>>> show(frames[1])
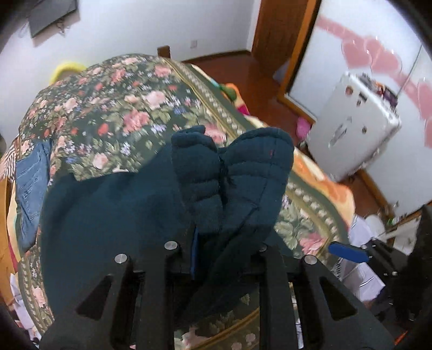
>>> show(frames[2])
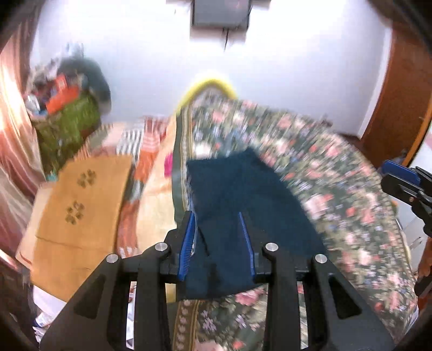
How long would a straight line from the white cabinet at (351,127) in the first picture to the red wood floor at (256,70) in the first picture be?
135.1 centimetres.
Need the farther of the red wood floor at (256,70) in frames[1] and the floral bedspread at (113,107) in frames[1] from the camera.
The red wood floor.
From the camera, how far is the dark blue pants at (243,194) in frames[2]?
31.5 centimetres.
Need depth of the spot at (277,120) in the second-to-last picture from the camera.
113.1 centimetres.
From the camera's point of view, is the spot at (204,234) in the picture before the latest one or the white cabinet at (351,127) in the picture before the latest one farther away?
The white cabinet at (351,127) in the picture before the latest one.
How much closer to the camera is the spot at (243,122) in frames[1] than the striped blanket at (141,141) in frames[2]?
31.4 centimetres.
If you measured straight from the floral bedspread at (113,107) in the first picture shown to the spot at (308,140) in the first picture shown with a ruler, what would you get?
102.1 centimetres.
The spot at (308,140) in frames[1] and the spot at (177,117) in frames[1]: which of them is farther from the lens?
The spot at (308,140) in frames[1].
